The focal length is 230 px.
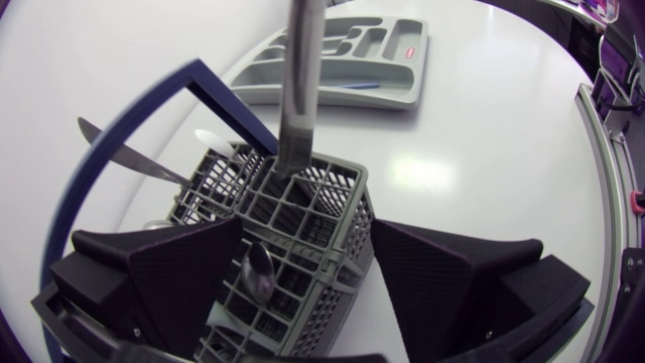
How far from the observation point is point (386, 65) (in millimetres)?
313

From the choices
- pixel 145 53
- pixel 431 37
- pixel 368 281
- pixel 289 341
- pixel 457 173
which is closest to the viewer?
pixel 289 341

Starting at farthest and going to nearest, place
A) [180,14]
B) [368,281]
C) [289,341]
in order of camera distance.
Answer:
[180,14]
[368,281]
[289,341]

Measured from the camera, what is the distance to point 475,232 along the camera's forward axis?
177 millimetres

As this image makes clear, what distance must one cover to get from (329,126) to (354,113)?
43mm

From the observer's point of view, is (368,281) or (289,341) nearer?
(289,341)

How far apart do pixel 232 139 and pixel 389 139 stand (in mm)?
278

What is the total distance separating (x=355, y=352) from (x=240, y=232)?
0.166m

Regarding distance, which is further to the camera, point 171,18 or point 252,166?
point 171,18

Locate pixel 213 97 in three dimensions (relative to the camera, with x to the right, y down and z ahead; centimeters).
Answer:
(-5.1, -3.5, 10.6)

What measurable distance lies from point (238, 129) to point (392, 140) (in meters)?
0.203

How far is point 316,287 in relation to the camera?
3.85 inches

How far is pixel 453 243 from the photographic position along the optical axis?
0.050 metres

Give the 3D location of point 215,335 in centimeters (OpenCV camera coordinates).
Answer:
(-5.7, 9.9, 9.6)

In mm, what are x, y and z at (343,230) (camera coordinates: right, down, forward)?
(15, 33, 110)

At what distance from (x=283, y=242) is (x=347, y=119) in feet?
0.796

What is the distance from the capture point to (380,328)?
0.533 ft

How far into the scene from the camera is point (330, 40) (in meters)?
0.458

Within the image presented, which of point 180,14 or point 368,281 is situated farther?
point 180,14

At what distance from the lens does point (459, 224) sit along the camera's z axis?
18.9 centimetres

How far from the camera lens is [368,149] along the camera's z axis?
282 millimetres

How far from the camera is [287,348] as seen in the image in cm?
8.3

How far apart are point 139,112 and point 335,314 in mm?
170
